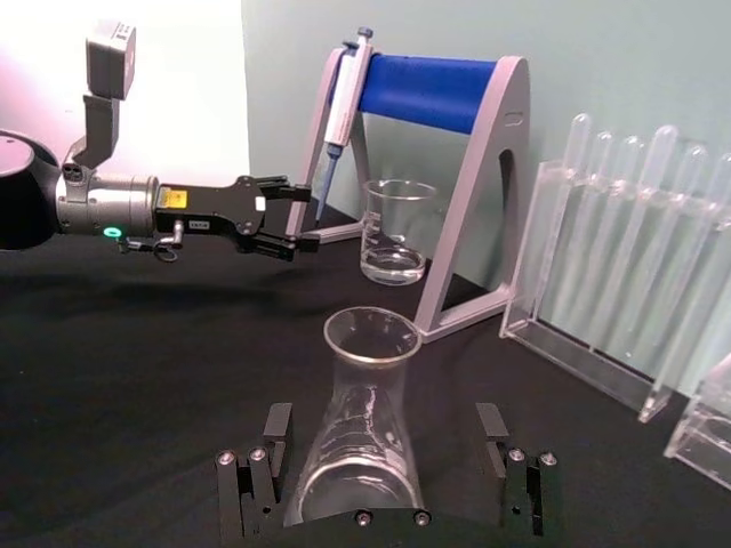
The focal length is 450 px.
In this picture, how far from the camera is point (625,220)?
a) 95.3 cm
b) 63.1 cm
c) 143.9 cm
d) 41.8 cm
d
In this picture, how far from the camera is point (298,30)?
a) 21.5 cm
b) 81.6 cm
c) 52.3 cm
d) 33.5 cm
b
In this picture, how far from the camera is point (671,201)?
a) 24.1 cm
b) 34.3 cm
b
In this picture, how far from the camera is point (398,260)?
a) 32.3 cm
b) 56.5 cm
b
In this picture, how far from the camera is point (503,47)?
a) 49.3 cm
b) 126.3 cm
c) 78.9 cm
a
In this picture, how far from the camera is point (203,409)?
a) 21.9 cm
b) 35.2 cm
b
